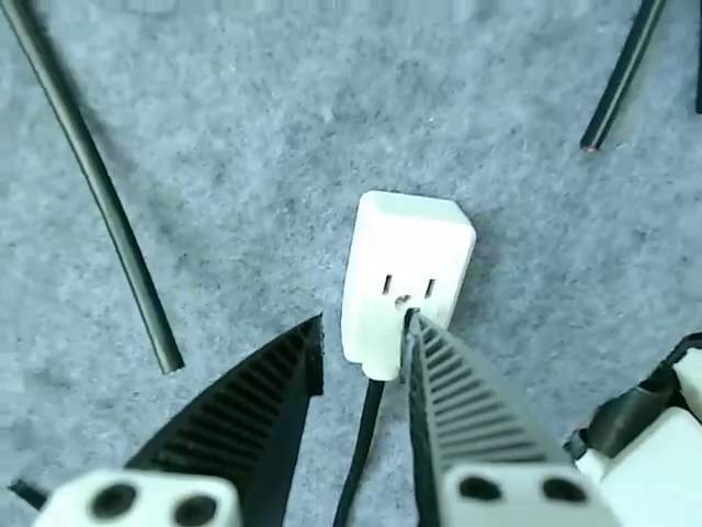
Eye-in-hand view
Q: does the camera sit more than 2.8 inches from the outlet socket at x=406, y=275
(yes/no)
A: yes
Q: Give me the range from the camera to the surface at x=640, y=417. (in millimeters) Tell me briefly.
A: Measured from the camera, the surface at x=640, y=417 is 178 millimeters away.
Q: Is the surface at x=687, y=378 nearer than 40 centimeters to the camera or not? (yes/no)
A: yes
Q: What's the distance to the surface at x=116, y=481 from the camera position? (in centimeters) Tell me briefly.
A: The estimated depth of the surface at x=116, y=481 from the camera is 7.4 centimeters.
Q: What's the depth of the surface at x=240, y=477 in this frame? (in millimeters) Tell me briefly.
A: Looking through the camera, the surface at x=240, y=477 is about 81 millimeters away.
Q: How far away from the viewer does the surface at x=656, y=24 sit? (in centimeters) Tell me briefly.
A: In this image, the depth of the surface at x=656, y=24 is roughly 12.1 centimeters.
